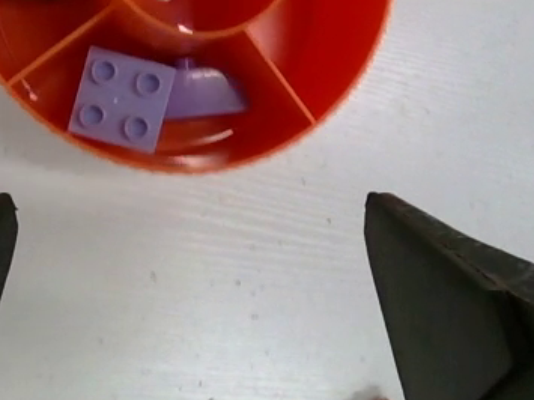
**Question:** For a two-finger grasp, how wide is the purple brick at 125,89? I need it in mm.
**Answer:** 31 millimeters

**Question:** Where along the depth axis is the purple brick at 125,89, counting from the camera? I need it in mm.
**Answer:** 211 millimeters

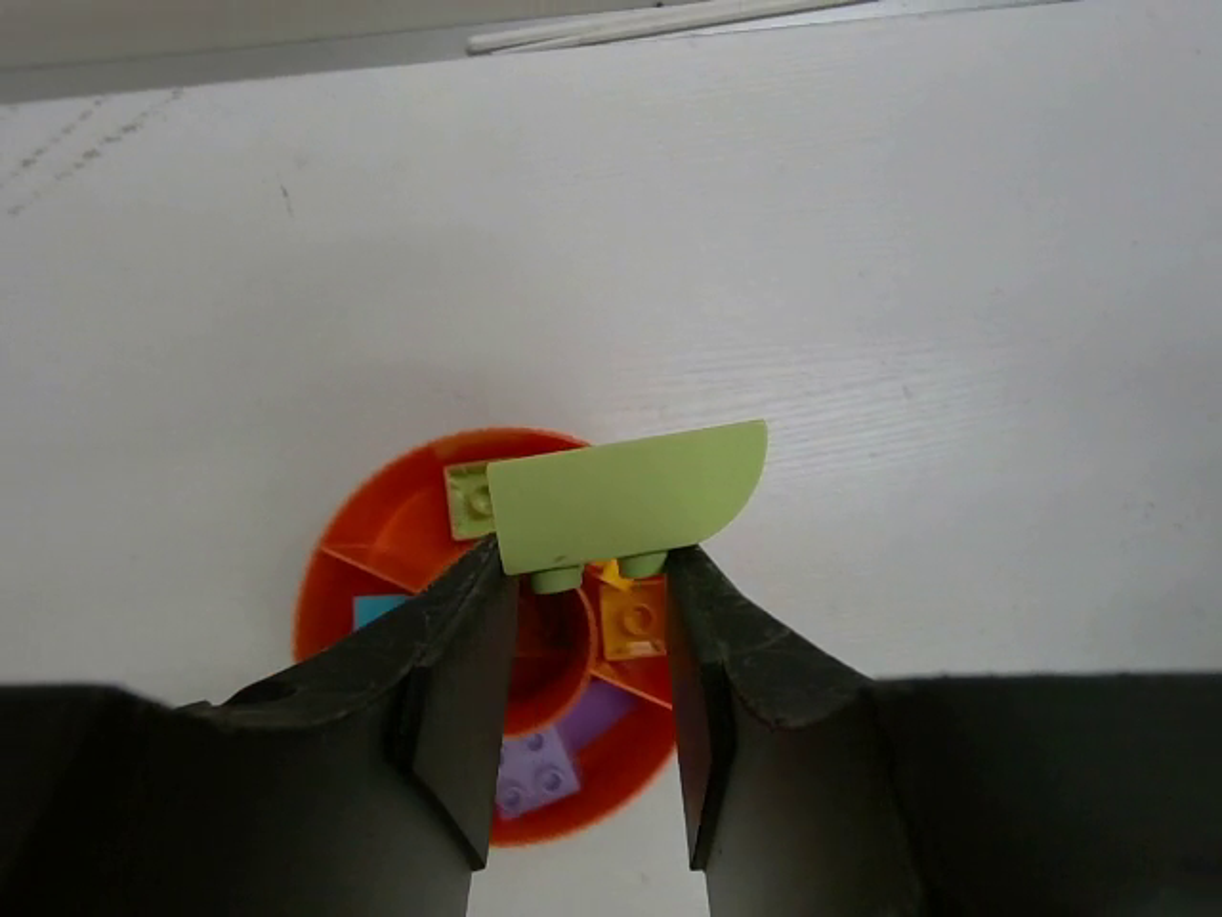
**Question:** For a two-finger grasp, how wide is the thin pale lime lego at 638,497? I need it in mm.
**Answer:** 23 millimeters

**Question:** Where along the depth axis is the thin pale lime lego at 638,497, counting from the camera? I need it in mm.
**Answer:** 123 millimeters

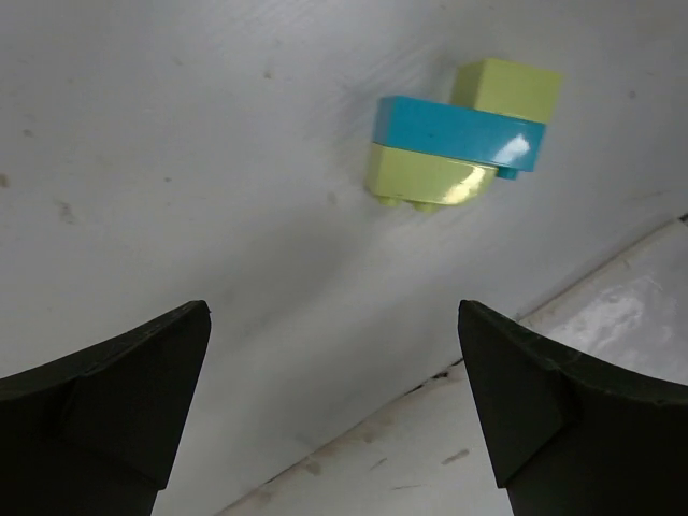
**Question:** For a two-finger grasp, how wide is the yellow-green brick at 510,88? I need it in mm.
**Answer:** 19 millimeters

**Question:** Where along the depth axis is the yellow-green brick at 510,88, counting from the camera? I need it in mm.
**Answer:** 160 millimeters

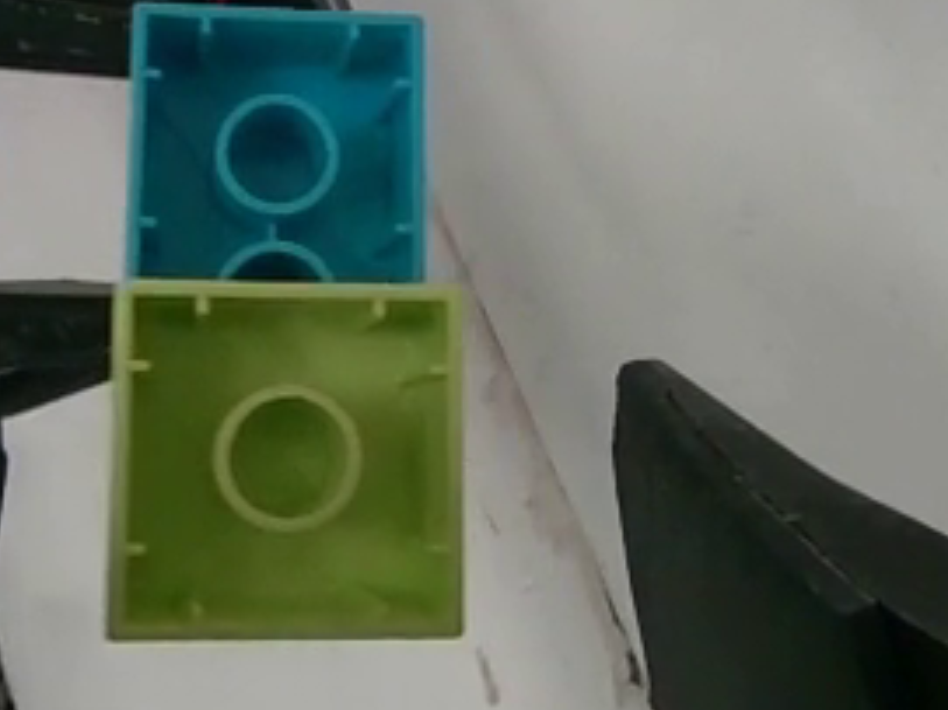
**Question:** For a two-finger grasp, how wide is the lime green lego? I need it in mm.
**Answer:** 32 millimeters

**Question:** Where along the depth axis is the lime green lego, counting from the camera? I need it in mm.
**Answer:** 130 millimeters

